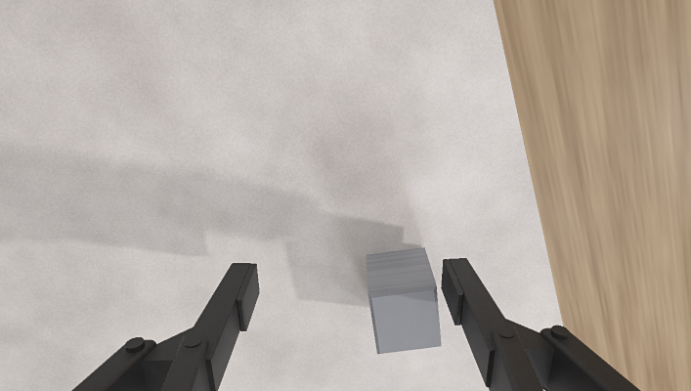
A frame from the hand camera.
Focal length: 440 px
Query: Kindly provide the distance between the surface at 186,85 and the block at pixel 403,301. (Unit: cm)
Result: About 11.0 centimeters
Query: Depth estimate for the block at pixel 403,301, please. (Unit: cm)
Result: About 15.7 centimeters
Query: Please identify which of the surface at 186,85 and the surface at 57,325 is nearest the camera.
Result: The surface at 186,85
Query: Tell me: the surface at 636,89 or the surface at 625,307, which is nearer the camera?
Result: The surface at 636,89
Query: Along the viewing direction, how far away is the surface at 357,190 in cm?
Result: About 17.5 centimeters
